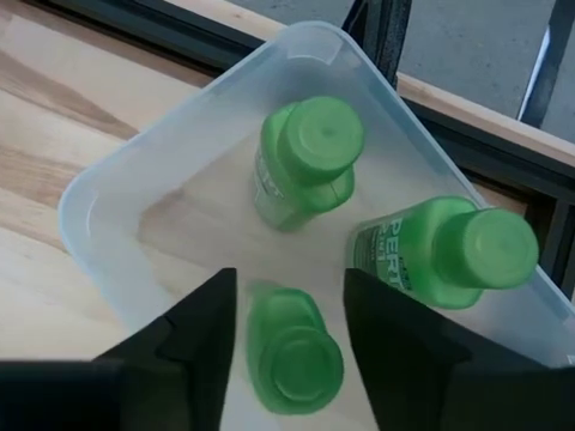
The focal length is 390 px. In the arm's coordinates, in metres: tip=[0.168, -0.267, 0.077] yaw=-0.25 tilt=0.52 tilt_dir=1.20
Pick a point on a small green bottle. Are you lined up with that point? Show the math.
Small green bottle: pixel (292, 348)
Going straight down, the gripper lands at: (264, 282)
Error right in the image: about -0.002 m
Error up in the image: about -0.016 m
Image right, in the arm's axes = (cos(yaw), sin(yaw)) = (cos(-0.25), sin(-0.25)) = (0.969, -0.247)
Image up, in the arm's axes = (-sin(yaw), cos(yaw)) = (0.247, 0.969)
Move = error right * image right + error up * image up = -0.002 * (0.969, -0.247) + (-0.016) * (0.247, 0.969) = (-0.006, -0.015) m
New position = tip + move = (0.168, -0.267) + (-0.006, -0.015) = (0.162, -0.282) m
Distance to move = sqrt((-0.006)^2 + (-0.015)^2) = 0.016 m
Lined up (within 0.02 m)? 0.016 < 0.02, so yes
